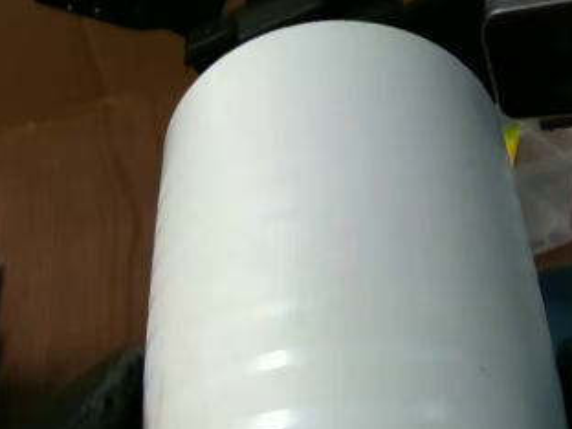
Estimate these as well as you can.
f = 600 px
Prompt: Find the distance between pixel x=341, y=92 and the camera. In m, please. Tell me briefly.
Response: 0.095 meters, roughly.

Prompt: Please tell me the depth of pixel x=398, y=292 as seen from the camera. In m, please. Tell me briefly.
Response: Looks like 0.078 meters.

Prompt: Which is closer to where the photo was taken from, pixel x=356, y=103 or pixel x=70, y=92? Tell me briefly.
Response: Closer: pixel x=356, y=103

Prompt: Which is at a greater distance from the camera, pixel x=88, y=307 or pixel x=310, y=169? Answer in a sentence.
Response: Pixel x=88, y=307 lies farther out.

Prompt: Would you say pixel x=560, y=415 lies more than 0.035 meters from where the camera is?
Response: Yes

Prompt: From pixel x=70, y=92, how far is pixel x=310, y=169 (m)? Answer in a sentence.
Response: That's roughly 0.972 meters.

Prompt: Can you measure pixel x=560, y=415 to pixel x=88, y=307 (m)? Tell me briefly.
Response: 0.584 meters

